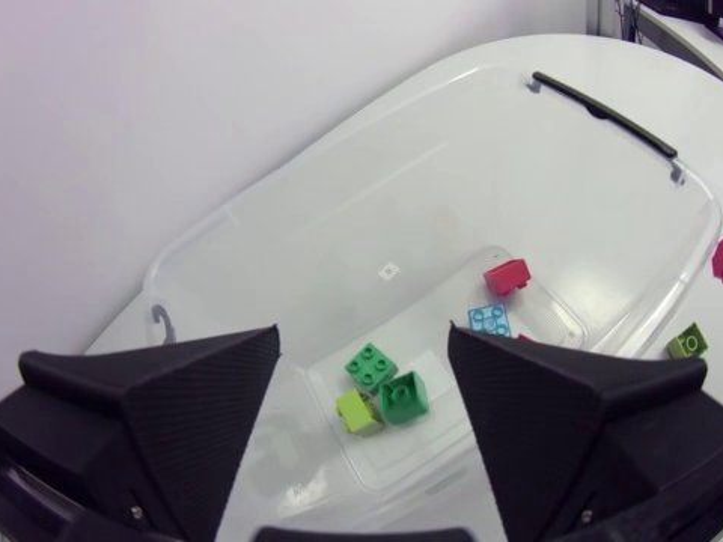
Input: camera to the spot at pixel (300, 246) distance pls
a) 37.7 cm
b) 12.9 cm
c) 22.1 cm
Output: c
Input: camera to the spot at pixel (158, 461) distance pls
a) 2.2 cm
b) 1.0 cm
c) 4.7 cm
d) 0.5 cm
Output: c
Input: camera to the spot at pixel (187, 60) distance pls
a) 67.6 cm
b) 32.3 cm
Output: b
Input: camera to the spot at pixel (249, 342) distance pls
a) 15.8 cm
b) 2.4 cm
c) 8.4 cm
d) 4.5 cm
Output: c
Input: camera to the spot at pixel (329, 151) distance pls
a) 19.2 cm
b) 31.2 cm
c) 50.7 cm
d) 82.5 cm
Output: a
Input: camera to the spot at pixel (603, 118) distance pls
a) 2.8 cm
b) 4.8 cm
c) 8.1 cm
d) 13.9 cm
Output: d
